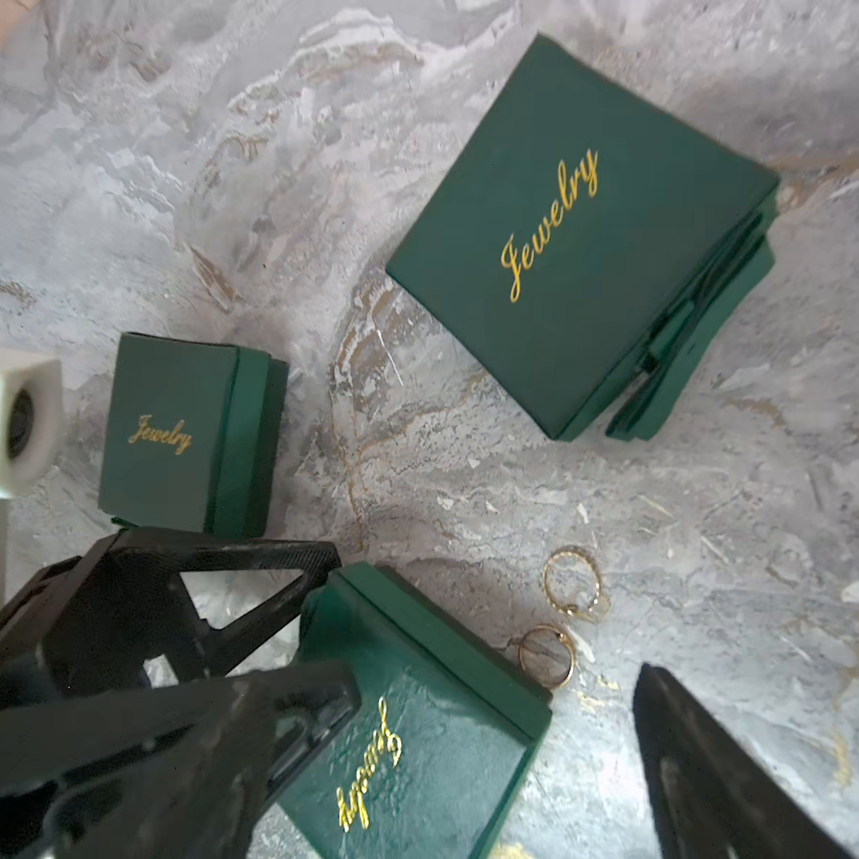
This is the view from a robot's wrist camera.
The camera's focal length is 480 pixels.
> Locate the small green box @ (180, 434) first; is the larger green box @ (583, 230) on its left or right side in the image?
Right
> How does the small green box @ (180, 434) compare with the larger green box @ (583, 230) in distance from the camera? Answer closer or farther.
Farther
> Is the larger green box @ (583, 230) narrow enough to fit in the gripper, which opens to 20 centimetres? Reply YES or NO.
YES
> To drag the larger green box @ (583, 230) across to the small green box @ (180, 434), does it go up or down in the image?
Down
